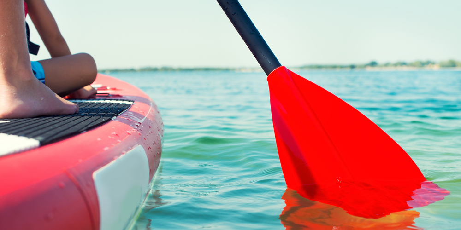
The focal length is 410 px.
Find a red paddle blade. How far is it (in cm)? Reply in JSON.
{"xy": [339, 151], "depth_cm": 69.8}
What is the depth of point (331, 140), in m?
0.70
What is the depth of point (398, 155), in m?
0.71
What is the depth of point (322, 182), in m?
0.68
